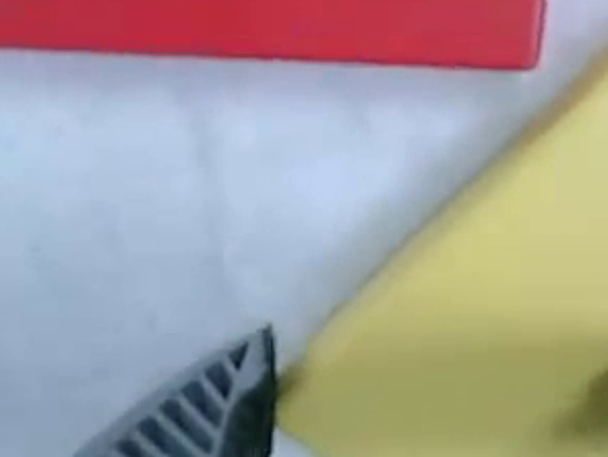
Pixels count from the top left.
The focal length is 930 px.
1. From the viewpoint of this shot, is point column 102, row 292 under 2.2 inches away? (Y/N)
N.
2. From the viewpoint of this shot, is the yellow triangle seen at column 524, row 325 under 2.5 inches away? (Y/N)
N.
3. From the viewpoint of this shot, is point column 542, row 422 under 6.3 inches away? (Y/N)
Y.
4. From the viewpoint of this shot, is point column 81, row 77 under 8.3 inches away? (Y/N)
Y.
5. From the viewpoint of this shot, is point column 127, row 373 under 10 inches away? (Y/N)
Y.
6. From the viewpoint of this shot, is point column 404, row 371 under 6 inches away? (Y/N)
Y.
